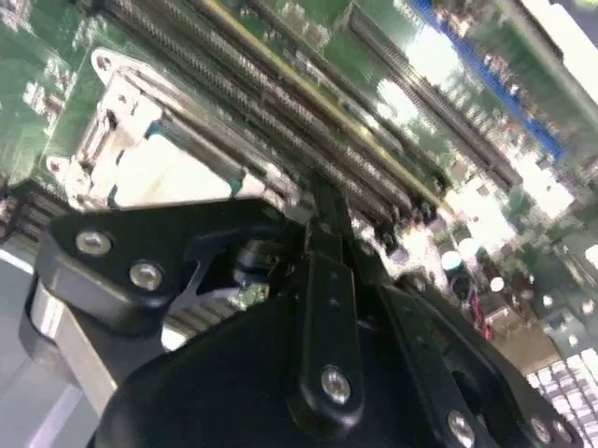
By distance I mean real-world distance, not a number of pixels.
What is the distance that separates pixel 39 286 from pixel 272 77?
99 millimetres

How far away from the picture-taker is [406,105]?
0.137 metres

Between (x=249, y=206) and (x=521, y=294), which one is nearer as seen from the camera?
(x=249, y=206)

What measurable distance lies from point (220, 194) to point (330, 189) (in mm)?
46

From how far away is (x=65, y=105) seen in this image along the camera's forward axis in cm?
15.0

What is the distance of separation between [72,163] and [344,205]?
0.387 ft

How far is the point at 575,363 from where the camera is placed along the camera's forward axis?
148mm

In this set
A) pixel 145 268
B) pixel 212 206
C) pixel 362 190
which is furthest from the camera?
pixel 362 190

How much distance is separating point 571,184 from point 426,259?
0.217 feet

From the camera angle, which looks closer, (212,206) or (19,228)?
(212,206)

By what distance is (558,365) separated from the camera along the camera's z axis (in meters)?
0.153

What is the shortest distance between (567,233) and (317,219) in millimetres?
119

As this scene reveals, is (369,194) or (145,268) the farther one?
(369,194)

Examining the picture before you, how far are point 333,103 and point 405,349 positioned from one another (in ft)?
0.307

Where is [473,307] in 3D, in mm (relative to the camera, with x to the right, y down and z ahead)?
(78, 38, 163)

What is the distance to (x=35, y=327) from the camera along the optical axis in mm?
76

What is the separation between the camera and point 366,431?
0.064m

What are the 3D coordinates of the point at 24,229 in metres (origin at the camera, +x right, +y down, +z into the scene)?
(-0.138, 0.004, 0.185)

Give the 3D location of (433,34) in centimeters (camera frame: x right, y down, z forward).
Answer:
(4.6, -6.4, 12.4)

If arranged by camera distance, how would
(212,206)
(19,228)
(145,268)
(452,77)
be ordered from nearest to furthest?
(145,268) → (212,206) → (452,77) → (19,228)

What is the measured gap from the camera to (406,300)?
0.317 ft

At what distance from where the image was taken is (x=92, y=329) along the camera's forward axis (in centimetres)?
6.8

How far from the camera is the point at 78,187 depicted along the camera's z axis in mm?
166
